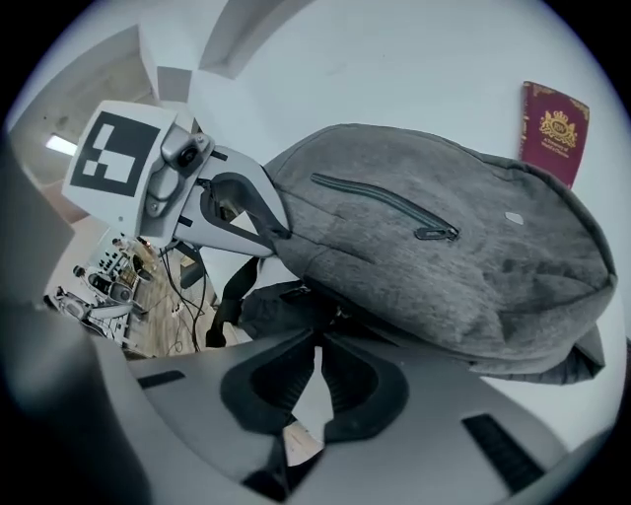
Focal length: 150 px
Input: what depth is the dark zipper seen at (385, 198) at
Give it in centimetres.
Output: It's about 13.9 centimetres away.
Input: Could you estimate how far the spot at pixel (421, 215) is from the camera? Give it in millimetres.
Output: About 120 millimetres.
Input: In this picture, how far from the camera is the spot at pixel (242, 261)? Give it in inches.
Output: That's 8.7 inches.
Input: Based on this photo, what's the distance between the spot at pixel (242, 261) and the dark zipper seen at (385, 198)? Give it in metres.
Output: Just about 0.218 metres.
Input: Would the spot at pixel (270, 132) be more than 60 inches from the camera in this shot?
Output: No.
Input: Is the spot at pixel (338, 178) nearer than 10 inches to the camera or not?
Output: Yes.
